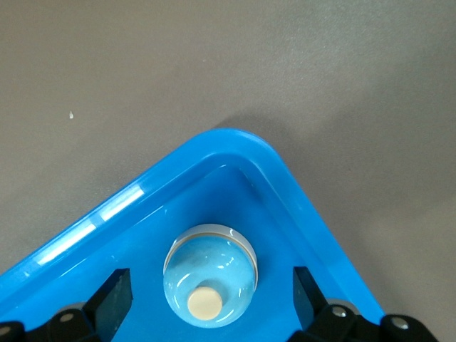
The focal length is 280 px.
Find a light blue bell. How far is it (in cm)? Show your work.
Location: (209, 274)
Endpoints: (210, 224), (210, 328)
Span in the image = 328 − 224 = 104 px
Real span ≈ 6.4 cm
Distance from the camera = focal length × real span / span in the image = 280 × 6.4 / 104 = 17.2 cm
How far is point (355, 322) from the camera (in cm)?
9.9
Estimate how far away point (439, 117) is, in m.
0.176
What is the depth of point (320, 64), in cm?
17.4
